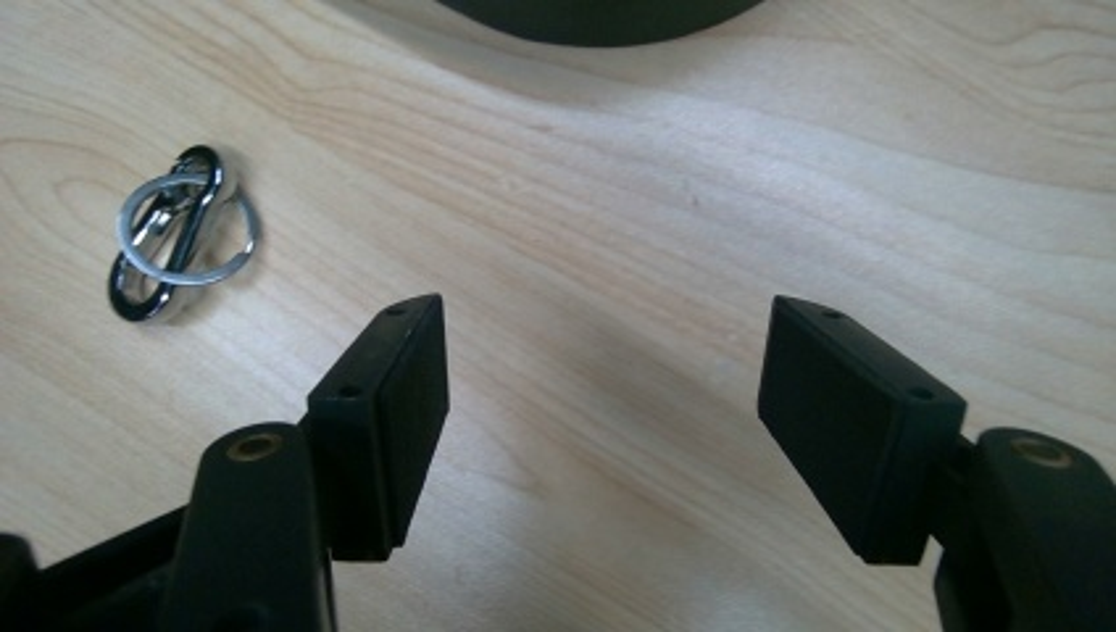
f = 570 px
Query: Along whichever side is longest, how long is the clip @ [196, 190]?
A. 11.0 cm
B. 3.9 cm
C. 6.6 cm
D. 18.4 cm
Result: B
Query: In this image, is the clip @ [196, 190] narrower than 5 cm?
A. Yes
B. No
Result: A
